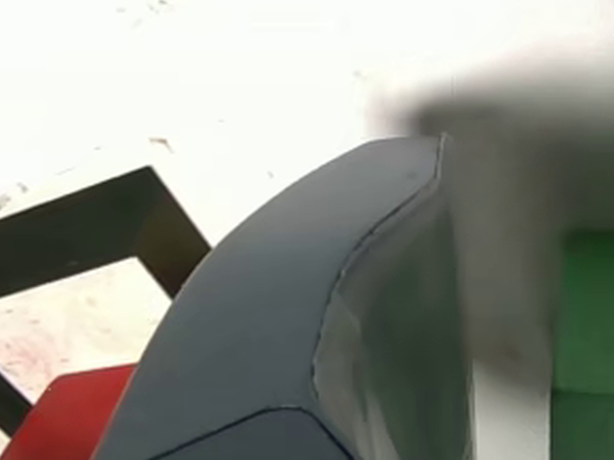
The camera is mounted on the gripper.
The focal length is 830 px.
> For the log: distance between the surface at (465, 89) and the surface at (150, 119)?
Just about 6.0 cm.
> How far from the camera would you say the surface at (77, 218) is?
Around 18.2 cm.
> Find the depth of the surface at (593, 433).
About 11.9 cm from the camera.
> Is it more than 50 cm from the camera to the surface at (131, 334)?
no
